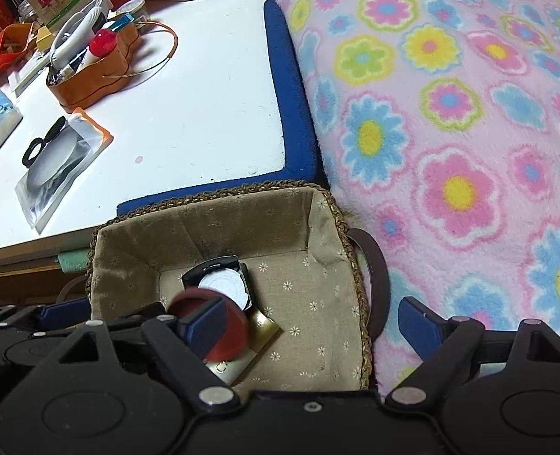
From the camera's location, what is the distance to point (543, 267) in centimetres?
15.1

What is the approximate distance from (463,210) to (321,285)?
5.95 inches

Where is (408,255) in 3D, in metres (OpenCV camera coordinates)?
(0.082, 0.018, 0.199)

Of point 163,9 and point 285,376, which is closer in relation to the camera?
point 285,376

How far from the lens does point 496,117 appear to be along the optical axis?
0.191 meters

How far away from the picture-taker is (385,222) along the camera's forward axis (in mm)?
216

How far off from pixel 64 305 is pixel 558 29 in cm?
61.5

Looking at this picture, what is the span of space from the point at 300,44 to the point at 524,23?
280 mm

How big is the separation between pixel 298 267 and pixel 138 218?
0.161 meters

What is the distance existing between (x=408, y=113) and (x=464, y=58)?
8.4cm

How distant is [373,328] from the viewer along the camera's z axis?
216mm

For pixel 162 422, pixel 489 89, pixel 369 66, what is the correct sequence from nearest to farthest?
pixel 162 422 < pixel 489 89 < pixel 369 66

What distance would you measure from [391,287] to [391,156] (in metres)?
0.091

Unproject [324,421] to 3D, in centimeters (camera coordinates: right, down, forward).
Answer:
(0.7, 3.4, 5.1)

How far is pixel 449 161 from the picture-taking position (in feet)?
0.644

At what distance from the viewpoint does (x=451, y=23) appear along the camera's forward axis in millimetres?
247

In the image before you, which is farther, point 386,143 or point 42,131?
point 42,131

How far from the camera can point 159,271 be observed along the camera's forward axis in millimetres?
345

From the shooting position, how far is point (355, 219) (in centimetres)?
24.6

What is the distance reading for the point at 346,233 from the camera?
24.5 cm

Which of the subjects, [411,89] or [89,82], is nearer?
[411,89]

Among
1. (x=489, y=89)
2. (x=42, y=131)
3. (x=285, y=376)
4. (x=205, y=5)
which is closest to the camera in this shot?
(x=489, y=89)

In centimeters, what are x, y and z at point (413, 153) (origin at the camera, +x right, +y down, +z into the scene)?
(9.1, -5.1, 21.0)
